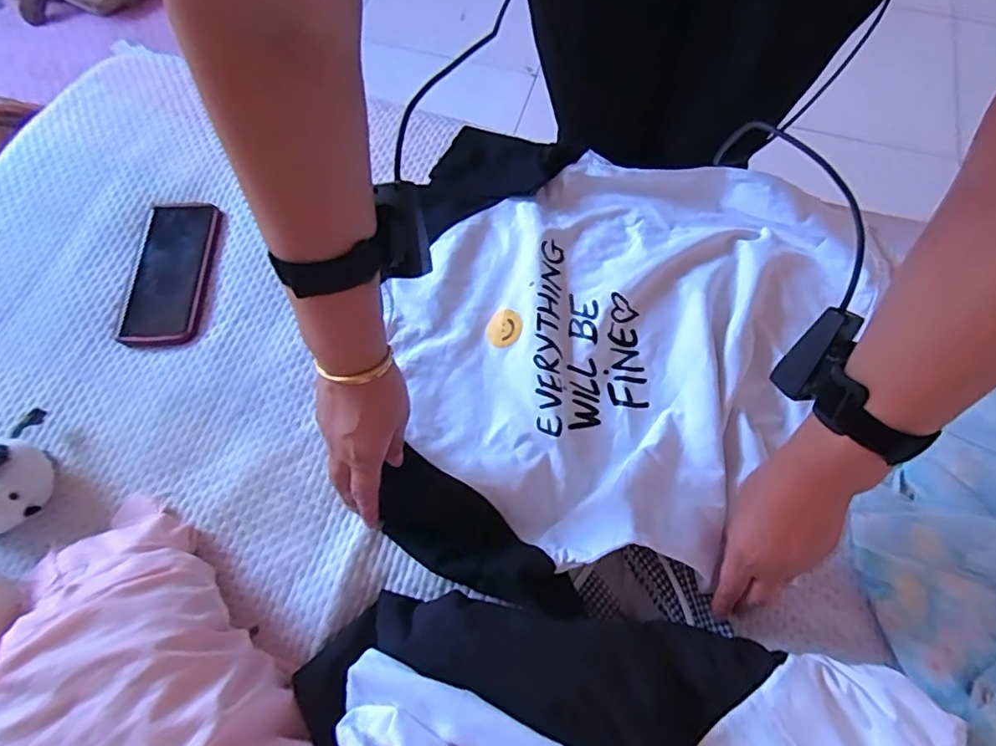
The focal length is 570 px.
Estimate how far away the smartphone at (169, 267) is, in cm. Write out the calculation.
Edges: (194, 203), (154, 348)
Real size parallel to the image plane ~ 16.4 cm
Size in pixels = sqrt((194 - 154)**2 + (348 - 203)**2) = 150 px
Depth = focal length * real size / size in pixels = 570 * 16.4 / 150 = 62.3 cm
